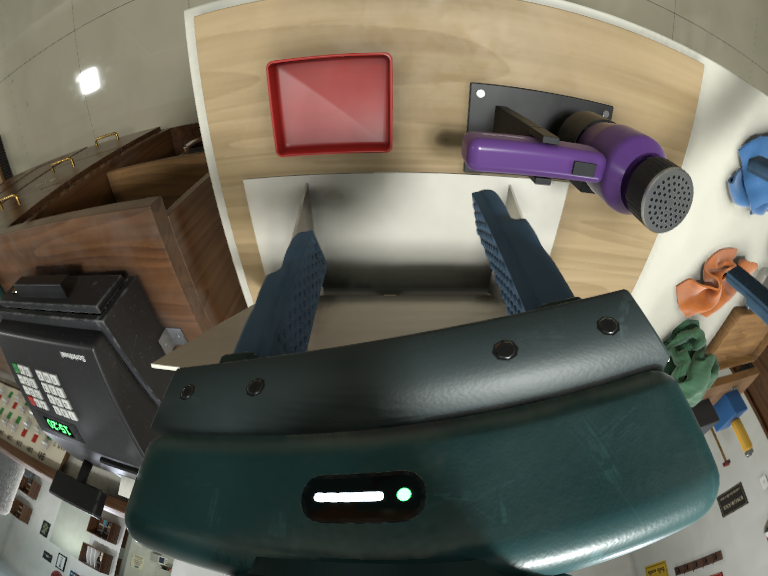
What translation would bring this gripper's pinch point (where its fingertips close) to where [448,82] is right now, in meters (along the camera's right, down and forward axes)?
(0.065, -0.199, 0.178)

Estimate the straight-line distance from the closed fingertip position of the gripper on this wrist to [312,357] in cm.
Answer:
9.2

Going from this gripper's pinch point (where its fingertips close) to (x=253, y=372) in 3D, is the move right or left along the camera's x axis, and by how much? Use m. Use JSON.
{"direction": "left", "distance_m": 0.034}

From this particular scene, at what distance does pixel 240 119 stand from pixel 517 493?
43.0cm

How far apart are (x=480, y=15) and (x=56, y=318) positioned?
66.5 cm

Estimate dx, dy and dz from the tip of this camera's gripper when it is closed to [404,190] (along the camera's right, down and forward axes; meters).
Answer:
(0.020, -0.093, 0.260)

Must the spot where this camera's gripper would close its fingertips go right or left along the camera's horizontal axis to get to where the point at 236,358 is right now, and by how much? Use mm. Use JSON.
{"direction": "left", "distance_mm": 47}

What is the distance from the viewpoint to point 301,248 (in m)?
0.14

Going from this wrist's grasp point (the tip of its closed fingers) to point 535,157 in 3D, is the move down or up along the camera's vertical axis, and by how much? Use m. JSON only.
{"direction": "up", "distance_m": 0.074}

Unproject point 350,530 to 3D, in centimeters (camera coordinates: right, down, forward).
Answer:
(-0.5, 3.4, 4.0)

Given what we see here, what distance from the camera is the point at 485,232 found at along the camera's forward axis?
122 mm

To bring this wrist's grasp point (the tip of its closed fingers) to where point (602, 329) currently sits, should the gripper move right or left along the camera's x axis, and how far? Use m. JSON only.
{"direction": "right", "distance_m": 0.035}

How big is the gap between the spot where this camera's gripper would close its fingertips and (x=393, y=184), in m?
0.27

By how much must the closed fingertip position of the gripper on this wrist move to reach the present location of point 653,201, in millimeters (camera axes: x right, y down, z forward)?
(198, -39, 49)

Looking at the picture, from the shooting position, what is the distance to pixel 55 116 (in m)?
0.94

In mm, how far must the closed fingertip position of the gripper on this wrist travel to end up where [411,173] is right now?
271

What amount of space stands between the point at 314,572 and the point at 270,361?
0.05 m

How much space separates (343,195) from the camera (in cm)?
41.6

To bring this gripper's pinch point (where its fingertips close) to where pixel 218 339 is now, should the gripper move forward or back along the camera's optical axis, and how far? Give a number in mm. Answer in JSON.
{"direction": "forward", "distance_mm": 142}

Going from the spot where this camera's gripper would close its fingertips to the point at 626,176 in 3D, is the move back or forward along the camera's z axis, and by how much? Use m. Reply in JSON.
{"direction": "forward", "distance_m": 0.073}
